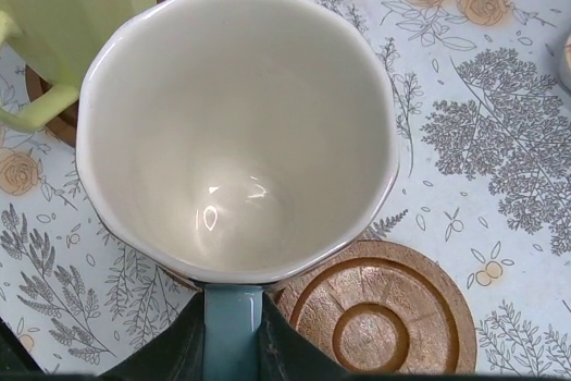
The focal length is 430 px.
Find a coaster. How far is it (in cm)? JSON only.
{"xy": [382, 309], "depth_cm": 23.5}
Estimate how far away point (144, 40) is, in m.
0.116
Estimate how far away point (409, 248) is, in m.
0.235
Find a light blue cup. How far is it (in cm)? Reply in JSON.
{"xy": [237, 157], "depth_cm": 15.8}
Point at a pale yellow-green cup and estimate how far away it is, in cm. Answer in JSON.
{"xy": [56, 23], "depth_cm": 16.9}
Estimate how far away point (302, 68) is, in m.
0.126
